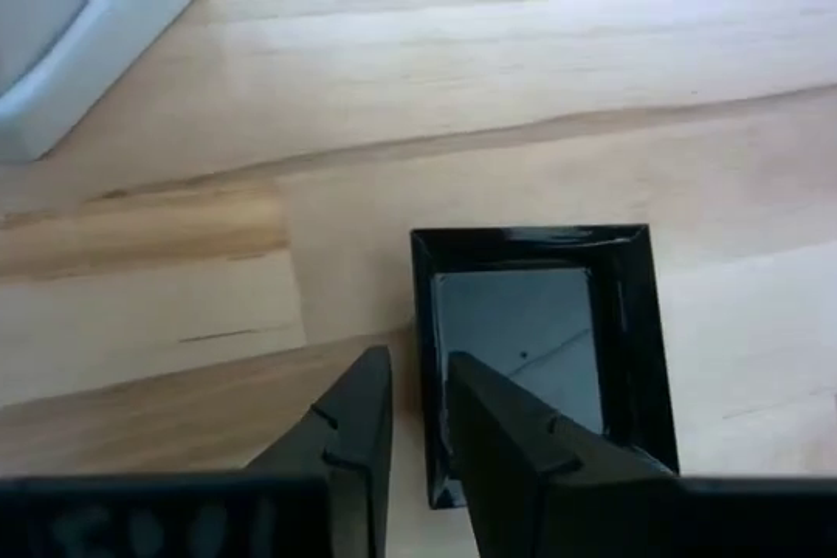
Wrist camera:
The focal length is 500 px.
- how far forward must the claw go to be level with the small glossy dark square plate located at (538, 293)
In inches, please. Round it.
- The small glossy dark square plate: 1 inch.
- Please check if the fingers are aligned to the small glossy dark square plate within 0.7 inches. Write 1 for yes and 0 for no.
- 0
